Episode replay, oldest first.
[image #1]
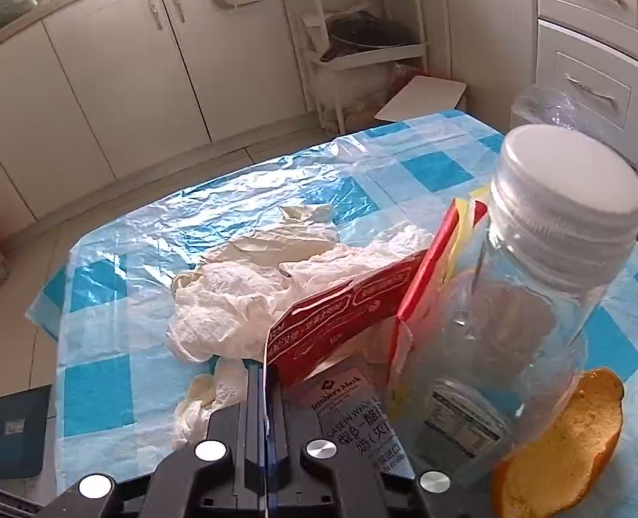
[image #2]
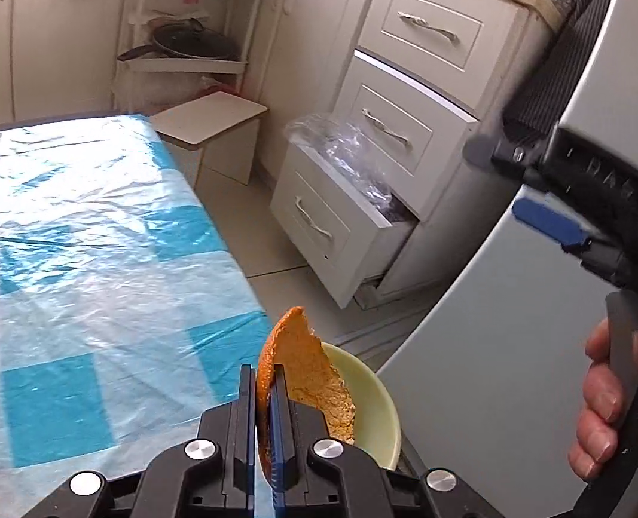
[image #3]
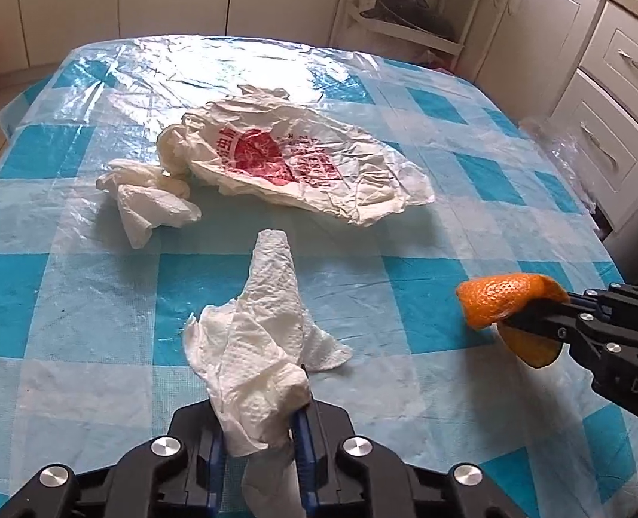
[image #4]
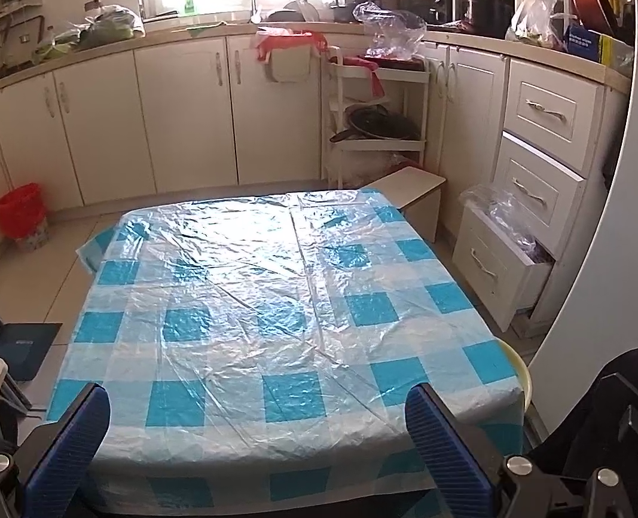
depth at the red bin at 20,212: 1146 millimetres
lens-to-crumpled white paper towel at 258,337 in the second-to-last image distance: 99 millimetres
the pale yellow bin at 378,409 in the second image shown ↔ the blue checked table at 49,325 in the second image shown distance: 371 millimetres
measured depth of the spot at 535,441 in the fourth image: 651 millimetres
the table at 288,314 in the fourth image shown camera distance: 426 millimetres
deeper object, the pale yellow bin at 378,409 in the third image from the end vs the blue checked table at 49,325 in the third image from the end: the pale yellow bin
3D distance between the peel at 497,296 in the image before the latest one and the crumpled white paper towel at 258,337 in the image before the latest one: 112 millimetres
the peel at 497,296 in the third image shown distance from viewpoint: 153 millimetres
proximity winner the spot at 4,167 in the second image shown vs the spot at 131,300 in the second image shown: the spot at 131,300 in the second image shown
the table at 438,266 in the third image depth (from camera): 201 millimetres
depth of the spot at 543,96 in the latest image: 728 millimetres
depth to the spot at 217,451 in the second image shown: 72 millimetres
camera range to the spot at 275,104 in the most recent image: 1402 millimetres
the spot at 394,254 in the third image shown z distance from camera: 196 millimetres
